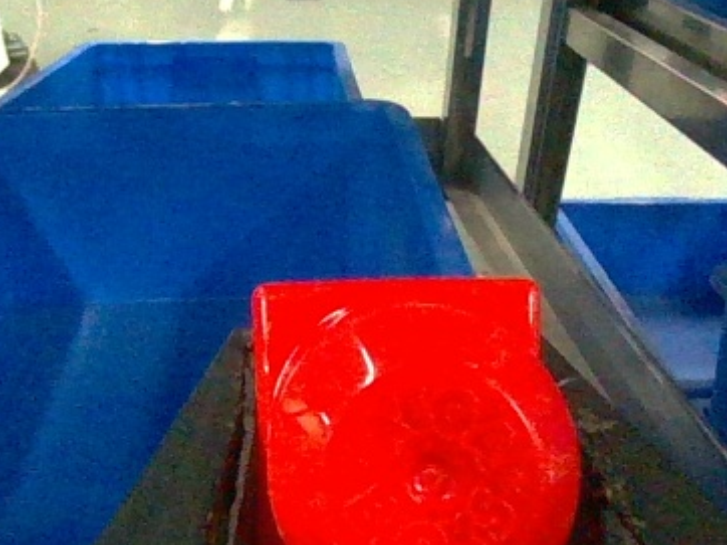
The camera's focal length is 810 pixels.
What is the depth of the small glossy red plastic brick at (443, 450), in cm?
7.1
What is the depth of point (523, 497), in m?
0.068
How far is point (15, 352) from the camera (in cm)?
59.4
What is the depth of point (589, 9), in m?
0.931
